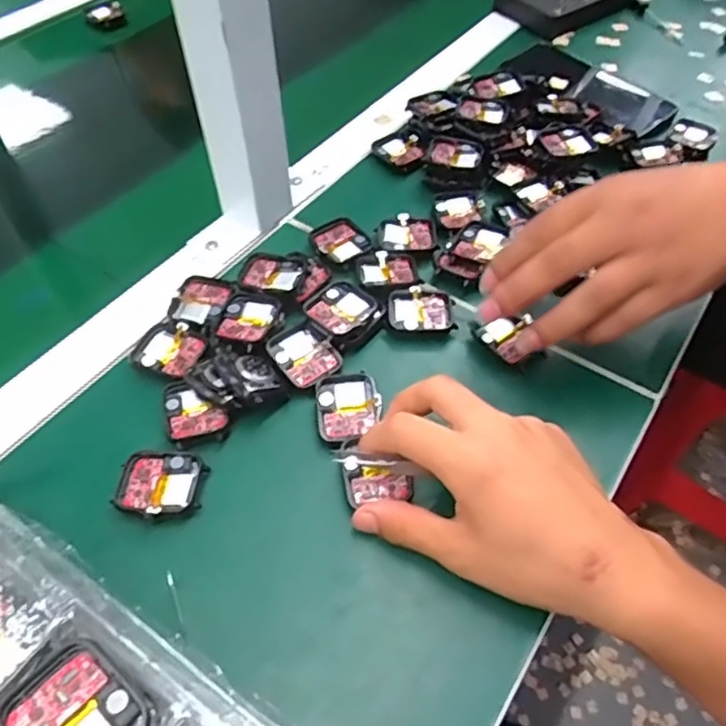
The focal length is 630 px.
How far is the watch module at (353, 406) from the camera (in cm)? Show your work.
Edges: (348, 373), (347, 446)
True size ~ 4.3 cm
Apparent size = sqrt((348 - 347)**2 + (446 - 373)**2) = 73 px
Depth = focal length * true size / apparent size = 630 * 4.3 / 73 = 37.1 cm
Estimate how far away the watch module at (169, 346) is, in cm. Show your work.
Edges: (190, 325), (144, 371)
True size ~ 4.1 cm
Apparent size = sqrt((190 - 144)**2 + (371 - 325)**2) = 65 px
Depth = focal length * true size / apparent size = 630 * 4.1 / 65 = 39.7 cm
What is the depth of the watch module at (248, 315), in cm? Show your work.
Edges: (220, 318), (283, 318)
True size ~ 4.1 cm
Apparent size = 283 - 220 = 63 px
Depth = focal length * true size / apparent size = 630 * 4.1 / 63 = 41.0 cm
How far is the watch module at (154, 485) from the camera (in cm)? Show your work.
Edges: (117, 485), (202, 485)
True size ~ 4.6 cm
Apparent size = 202 - 117 = 85 px
Depth = focal length * true size / apparent size = 630 * 4.6 / 85 = 34.1 cm
